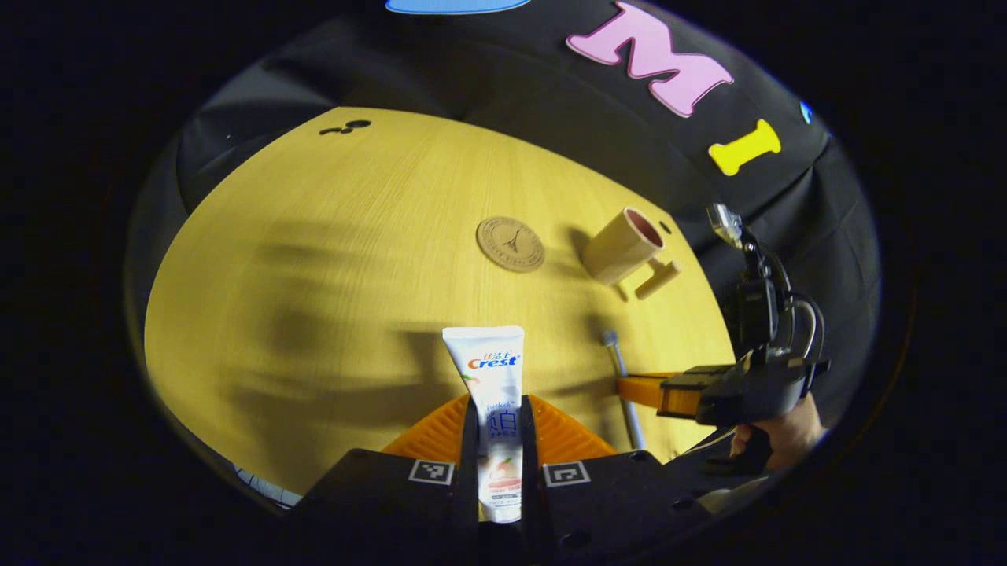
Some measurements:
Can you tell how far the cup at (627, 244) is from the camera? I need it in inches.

11.1 in

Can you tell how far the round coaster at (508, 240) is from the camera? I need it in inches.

12.3 in

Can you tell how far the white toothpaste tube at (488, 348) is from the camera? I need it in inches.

4.4 in

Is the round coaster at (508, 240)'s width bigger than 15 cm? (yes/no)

no

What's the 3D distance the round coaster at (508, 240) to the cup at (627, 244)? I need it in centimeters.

15.1 cm

